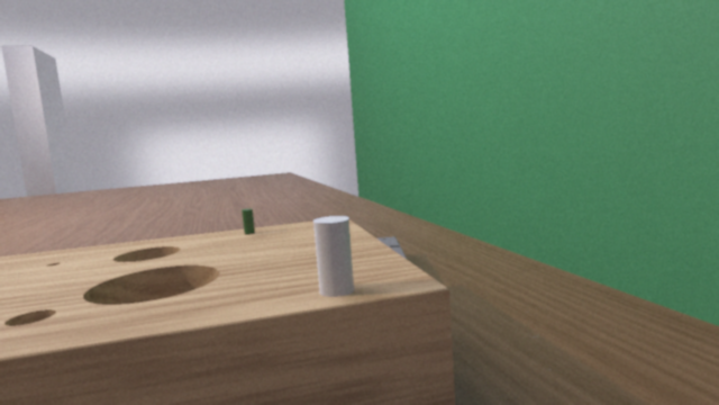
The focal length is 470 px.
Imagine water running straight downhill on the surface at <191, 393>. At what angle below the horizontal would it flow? 90 degrees
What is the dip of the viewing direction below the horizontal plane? 8 degrees
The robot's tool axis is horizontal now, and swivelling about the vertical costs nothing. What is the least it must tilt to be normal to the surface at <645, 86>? 0 degrees
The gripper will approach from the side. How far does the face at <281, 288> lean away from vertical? 90 degrees
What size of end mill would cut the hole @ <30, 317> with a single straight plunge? 0.6 inches
